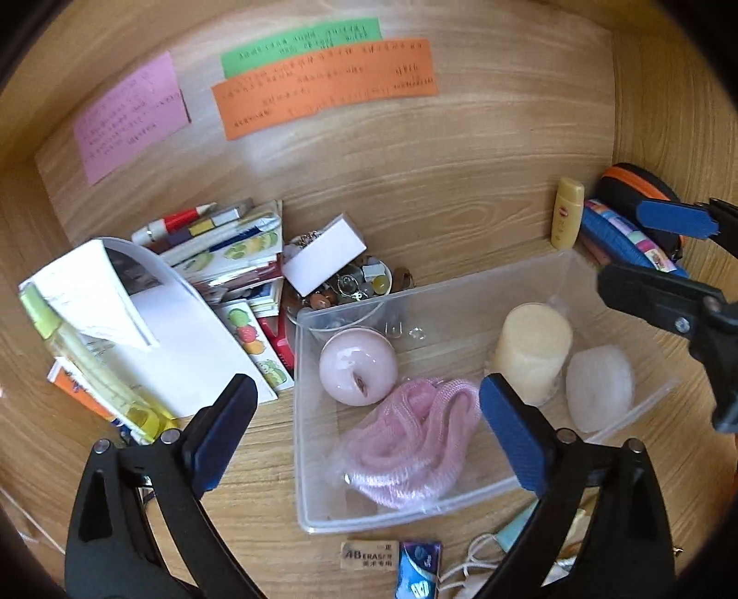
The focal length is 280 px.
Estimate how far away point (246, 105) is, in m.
0.198
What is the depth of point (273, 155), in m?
0.237
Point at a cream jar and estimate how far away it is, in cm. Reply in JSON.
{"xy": [533, 352], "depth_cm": 16.4}
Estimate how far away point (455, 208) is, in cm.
31.2
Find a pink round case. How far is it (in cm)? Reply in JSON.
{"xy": [359, 367], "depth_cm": 20.0}
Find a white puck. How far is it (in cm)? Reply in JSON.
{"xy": [598, 387], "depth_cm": 13.8}
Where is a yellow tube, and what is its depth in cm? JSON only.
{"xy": [566, 214], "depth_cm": 29.7}
